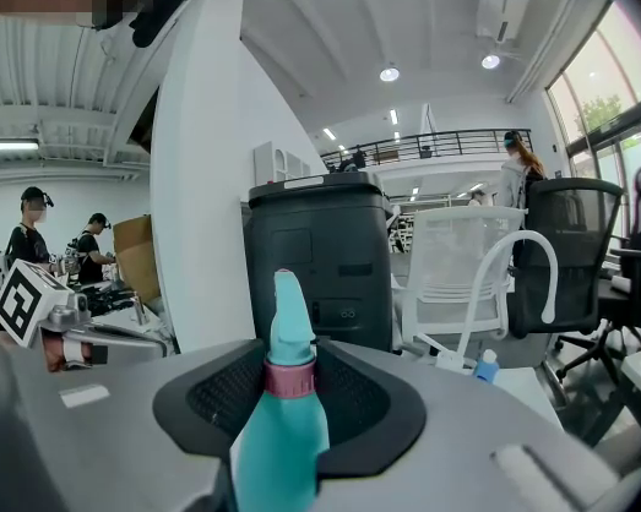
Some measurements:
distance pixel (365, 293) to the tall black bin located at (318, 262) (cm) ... 20
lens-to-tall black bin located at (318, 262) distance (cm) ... 64
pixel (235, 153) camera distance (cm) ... 59
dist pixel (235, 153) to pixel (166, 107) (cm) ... 33
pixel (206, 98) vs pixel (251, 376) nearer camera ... pixel (251, 376)
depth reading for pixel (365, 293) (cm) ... 64
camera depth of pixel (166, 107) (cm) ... 41
